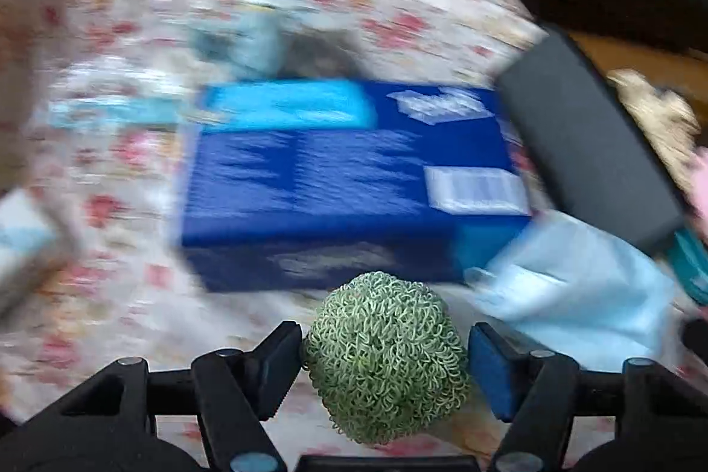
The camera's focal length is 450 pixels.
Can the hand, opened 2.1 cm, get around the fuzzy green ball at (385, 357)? No.
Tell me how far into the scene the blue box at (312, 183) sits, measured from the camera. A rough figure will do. 18 cm.
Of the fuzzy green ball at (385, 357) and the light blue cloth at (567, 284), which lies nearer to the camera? The fuzzy green ball.
